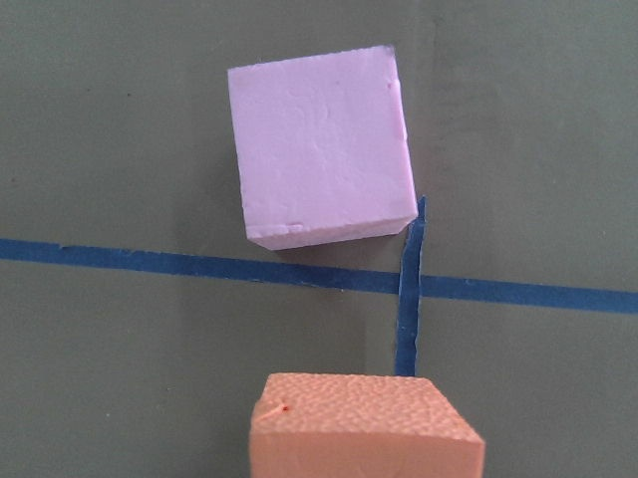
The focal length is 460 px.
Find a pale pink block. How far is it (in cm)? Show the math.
Pixel: (320, 126)
Edge pixels: (238, 160), (406, 137)
Size in pixels = sqrt((406 - 238)^2 + (160 - 137)^2) = 170 px
True size ≈ 5.9 cm
Depth = focal length * true size / size in pixels = 460 * 5.9 / 170 = 16.0 cm
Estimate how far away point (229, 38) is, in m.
0.230
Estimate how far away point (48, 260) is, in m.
0.222
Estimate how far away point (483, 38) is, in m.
0.225
